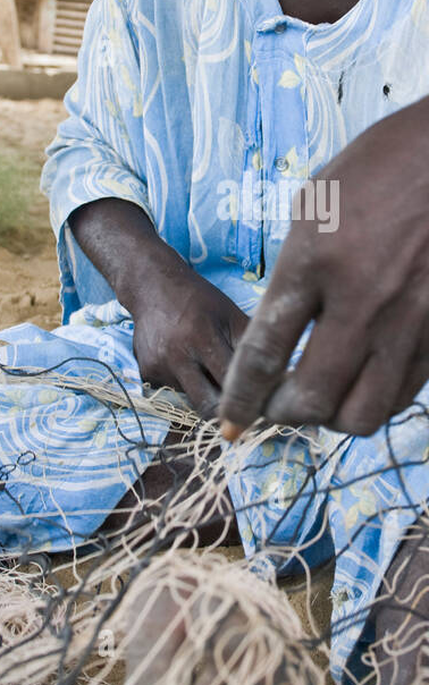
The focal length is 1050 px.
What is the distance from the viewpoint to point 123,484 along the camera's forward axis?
1987 mm

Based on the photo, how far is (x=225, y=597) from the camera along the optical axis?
1119 mm

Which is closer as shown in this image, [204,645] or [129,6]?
[204,645]

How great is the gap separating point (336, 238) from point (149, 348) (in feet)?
3.22

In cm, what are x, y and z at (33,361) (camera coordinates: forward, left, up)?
(220, 37, -4)

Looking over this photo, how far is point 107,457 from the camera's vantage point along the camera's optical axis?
78.8 inches

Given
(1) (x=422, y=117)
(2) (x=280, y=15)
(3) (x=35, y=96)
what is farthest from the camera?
(3) (x=35, y=96)

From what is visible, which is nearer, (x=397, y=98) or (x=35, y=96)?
(x=397, y=98)

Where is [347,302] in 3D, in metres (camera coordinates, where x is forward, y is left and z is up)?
(0.98, -0.13, 0.04)

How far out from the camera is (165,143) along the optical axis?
2.21 m

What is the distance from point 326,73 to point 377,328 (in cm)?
105

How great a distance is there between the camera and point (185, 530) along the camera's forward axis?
1529mm

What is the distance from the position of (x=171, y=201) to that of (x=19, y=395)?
514mm

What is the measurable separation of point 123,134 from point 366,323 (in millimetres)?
1353

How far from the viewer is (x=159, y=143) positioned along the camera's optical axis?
7.24ft

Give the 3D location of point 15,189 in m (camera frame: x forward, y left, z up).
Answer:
(5.75, 1.08, 0.83)

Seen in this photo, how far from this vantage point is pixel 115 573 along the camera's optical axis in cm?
156

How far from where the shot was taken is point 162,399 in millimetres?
2120

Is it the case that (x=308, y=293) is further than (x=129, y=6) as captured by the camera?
No

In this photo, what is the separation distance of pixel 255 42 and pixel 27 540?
1035mm

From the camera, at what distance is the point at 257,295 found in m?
2.06

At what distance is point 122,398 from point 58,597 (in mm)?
579

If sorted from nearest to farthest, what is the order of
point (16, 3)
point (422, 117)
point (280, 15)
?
point (422, 117)
point (280, 15)
point (16, 3)
